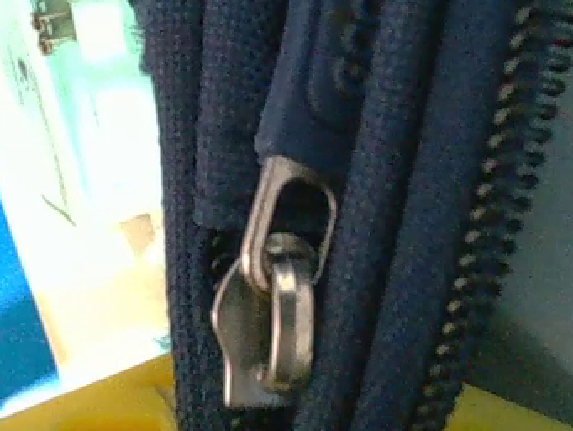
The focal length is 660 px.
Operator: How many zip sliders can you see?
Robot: There is one zip slider in view.
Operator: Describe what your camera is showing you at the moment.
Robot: I see a close-up of dark navy fabric with a zip, including a silvery metal slider with a pull attached and a row of teeth running down the right side. Behind it there is a very bright, washed-out area with some blue on the left, a grey area on the right and something yellow along the bottom.
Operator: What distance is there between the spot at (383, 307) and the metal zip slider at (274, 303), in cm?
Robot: 0.9
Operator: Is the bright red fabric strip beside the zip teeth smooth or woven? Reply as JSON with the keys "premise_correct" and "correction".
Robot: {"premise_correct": false, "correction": "The fabric beside the zip teeth is dark navy blue, not bright red, and it looks woven."}
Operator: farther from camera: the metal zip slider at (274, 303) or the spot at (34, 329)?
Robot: spot at (34, 329)
